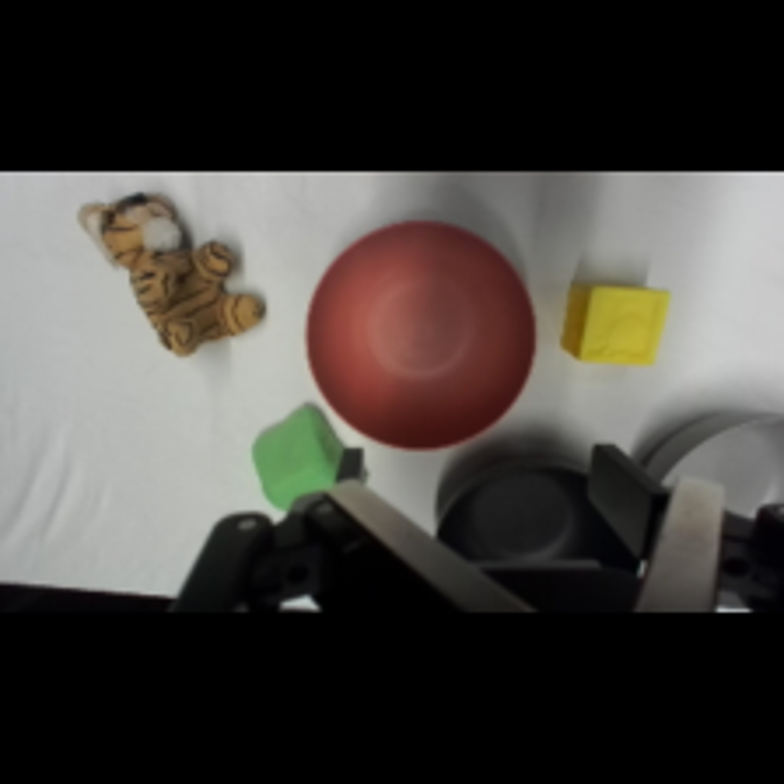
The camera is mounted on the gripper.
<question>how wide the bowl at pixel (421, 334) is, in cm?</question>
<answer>Just about 17.6 centimetres.</answer>
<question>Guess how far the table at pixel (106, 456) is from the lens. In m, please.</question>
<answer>The camera is 0.444 metres from the table at pixel (106, 456).</answer>
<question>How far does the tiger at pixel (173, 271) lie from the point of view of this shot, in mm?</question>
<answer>312 millimetres.</answer>
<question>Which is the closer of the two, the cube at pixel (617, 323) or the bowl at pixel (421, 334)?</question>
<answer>The cube is nearer.</answer>
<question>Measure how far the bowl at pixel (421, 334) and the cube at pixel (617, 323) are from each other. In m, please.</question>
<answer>Looks like 0.154 metres.</answer>
